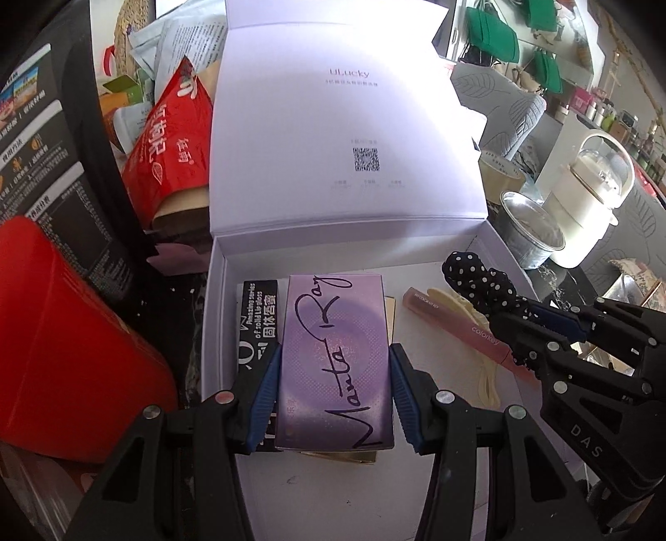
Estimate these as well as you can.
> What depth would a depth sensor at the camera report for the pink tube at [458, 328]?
166 millimeters.
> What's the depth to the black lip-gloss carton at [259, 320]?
163 millimeters.
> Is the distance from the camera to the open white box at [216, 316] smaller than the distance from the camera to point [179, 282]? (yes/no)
Yes.
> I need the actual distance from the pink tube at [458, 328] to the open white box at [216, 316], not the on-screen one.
161 millimeters.
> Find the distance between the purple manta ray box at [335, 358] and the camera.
112 millimeters.
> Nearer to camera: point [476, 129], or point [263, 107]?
Point [263, 107].
